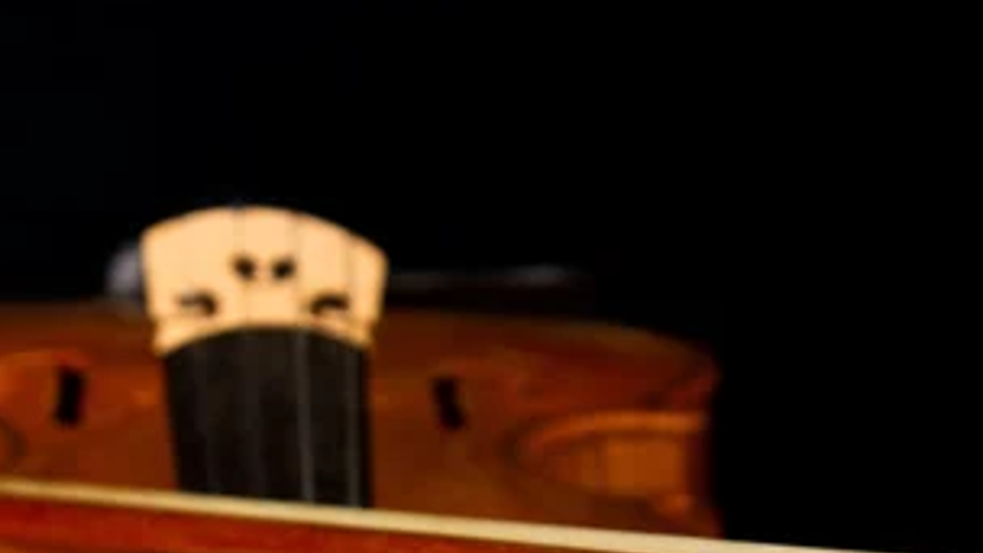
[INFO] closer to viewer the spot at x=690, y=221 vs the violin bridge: The violin bridge
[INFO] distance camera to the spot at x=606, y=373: 134 centimeters
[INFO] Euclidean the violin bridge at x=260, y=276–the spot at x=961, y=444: 54 centimeters
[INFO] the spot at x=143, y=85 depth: 151 centimeters
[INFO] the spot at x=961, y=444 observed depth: 151 centimeters
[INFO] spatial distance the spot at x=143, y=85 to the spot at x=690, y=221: 17 centimeters
